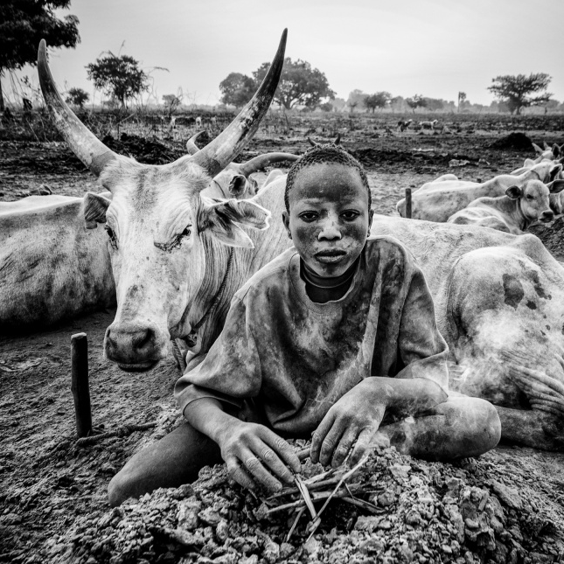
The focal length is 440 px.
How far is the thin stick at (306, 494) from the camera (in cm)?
134.1
